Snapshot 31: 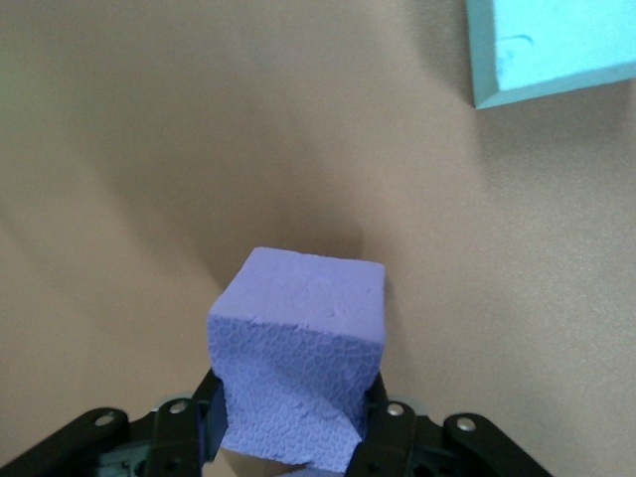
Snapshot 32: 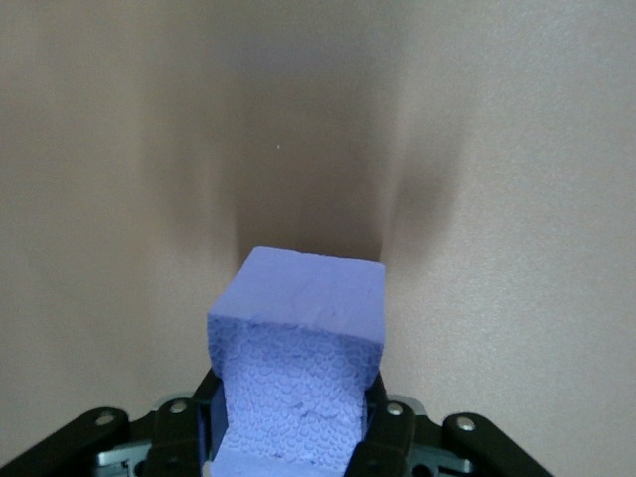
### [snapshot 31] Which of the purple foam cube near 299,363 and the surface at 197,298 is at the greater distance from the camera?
The surface at 197,298, I'd say.

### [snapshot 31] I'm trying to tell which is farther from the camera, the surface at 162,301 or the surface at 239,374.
the surface at 162,301

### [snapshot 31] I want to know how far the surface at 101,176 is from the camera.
I'd say 21.9 centimetres.

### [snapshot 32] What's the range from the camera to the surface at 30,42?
The surface at 30,42 sits about 18.7 centimetres away.

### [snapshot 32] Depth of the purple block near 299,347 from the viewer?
It's 11.9 centimetres away.

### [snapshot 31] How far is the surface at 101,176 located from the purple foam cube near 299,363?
That's roughly 17.2 centimetres.

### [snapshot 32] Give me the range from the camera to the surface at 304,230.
Close to 18.5 centimetres.

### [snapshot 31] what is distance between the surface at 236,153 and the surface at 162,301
Around 10.2 centimetres, point to point.

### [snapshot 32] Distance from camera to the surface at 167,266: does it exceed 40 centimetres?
no

